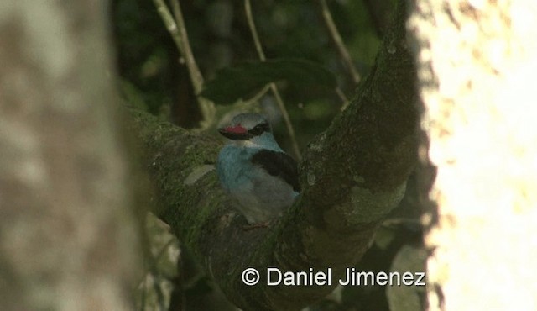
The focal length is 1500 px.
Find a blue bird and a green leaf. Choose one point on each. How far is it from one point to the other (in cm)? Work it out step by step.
Blue bird: pixel (257, 169), depth ≈ 189.5 cm
Green leaf: pixel (263, 76), depth ≈ 183.7 cm
Gap across the image ≈ 11.5 cm
Depth gap = 189.5 − 183.7 = 5.8 cm
Distance = √(gap across the image² + depth gap²) = √(11.5² + 5.8²) = 12.9 cm
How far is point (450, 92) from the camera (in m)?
0.97
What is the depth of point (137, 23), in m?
2.26
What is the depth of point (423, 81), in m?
0.98
